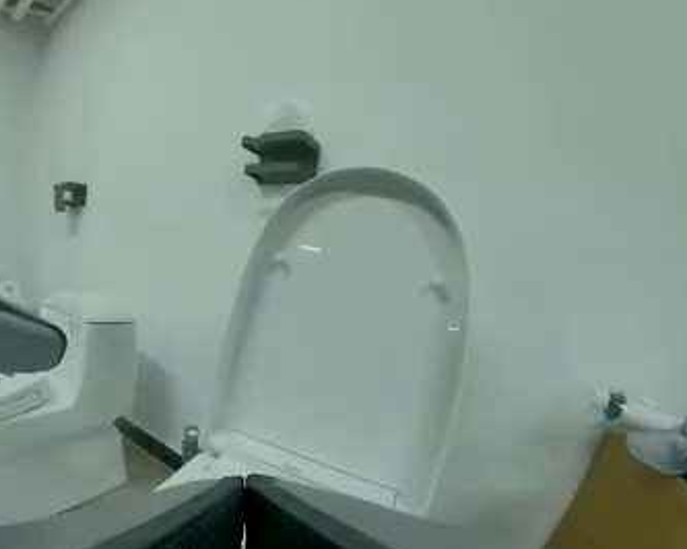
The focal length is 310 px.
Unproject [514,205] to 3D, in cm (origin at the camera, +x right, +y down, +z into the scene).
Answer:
(32.7, -13.3, 59.4)

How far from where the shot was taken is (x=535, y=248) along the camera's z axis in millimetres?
581

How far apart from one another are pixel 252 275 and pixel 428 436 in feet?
1.215

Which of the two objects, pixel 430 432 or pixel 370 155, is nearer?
pixel 430 432

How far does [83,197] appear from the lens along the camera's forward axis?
1.127 metres

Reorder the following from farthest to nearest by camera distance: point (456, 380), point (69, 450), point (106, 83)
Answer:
point (106, 83)
point (69, 450)
point (456, 380)

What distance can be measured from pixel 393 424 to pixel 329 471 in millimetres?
122

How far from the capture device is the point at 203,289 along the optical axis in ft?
2.846

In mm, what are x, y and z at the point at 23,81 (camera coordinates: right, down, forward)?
(-1972, -1433, 1230)

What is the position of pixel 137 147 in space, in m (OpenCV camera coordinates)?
(-0.746, -0.516, 0.982)

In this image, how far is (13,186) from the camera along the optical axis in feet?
4.065

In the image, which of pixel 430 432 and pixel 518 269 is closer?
pixel 430 432

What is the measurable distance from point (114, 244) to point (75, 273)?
1.427 feet

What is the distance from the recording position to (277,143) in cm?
70.0

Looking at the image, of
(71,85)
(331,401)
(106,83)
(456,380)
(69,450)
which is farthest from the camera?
(71,85)

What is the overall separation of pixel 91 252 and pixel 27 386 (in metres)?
0.879

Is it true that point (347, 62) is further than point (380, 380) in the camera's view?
Yes

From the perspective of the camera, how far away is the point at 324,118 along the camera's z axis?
723 millimetres

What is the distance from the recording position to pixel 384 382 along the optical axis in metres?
0.462

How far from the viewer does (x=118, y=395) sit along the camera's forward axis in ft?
2.224

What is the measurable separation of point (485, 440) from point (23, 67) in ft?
9.915

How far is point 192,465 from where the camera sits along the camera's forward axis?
379mm

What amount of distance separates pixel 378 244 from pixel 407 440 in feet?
0.984
